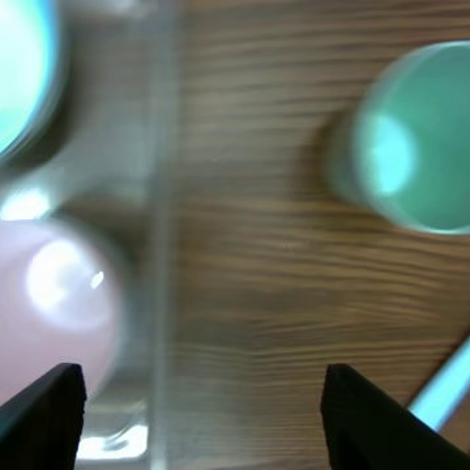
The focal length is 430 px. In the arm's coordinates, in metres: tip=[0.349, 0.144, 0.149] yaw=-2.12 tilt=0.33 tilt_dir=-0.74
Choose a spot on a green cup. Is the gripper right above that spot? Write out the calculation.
Green cup: pixel (448, 148)
Where the gripper would land: (179, 264)
Error right in the picture ≈ 0.141 m
Error up in the picture ≈ 0.067 m
Picture right, in the arm's axes = (cos(yaw), sin(yaw)) = (cos(-2.12), sin(-2.12)) = (-0.522, -0.853)
Picture up, in the arm's axes = (-sin(yaw), cos(yaw)) = (0.853, -0.522)
Move = error right · picture right + error up · picture up = 0.141 · (-0.522, -0.853) + 0.067 · (0.853, -0.522) = (-0.016, -0.155) m
Target = tip + move = (0.349, 0.144) + (-0.016, -0.155) = (0.333, -0.011) m
Length of the move = √((-0.016)² + (-0.155)²) = 0.156 m
Lined up (within 0.02 m)? 0.156 ≥ 0.02, so no
